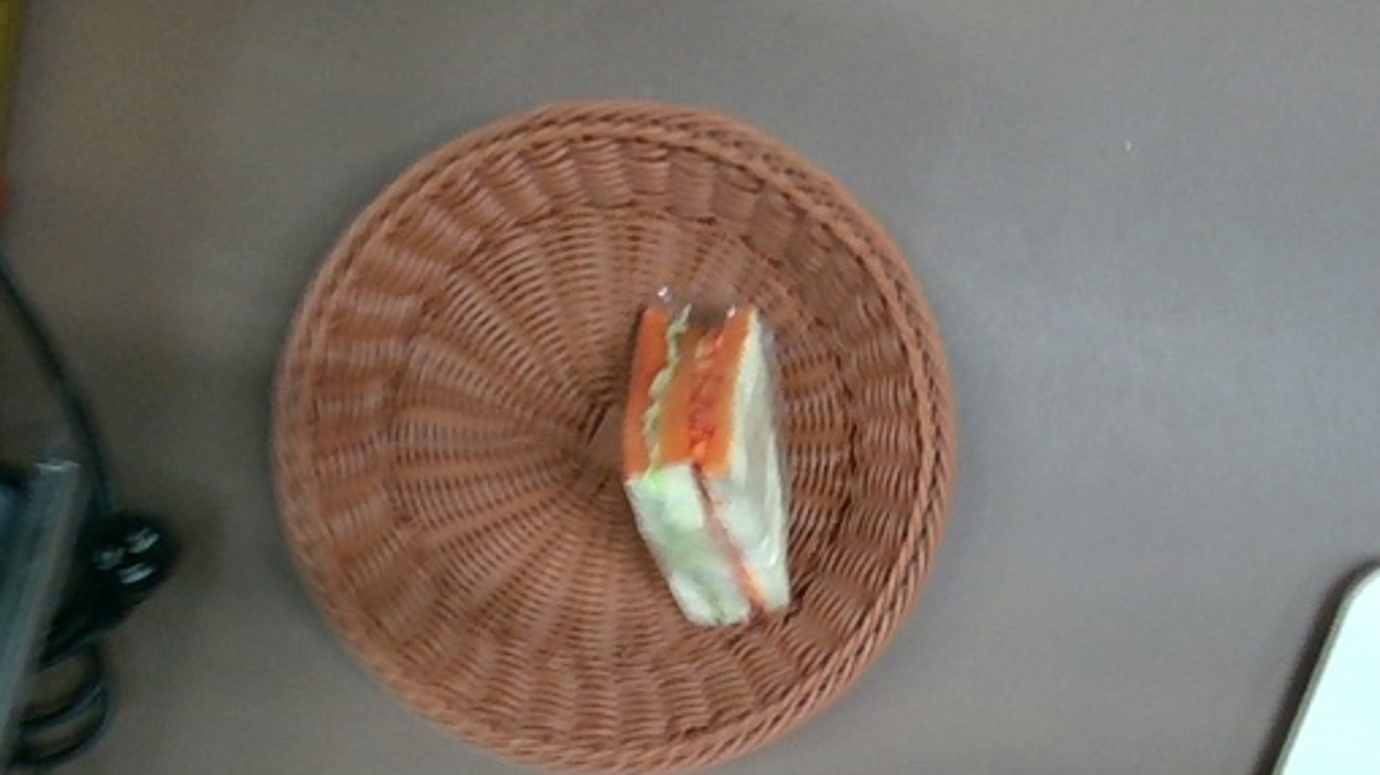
Input: Is the basket's width bigger than 150 mm?
(1) No (2) Yes
Output: (2)
Input: Which sits further from the lens, the basket or the sandwich?
(1) the basket (2) the sandwich
Output: (1)
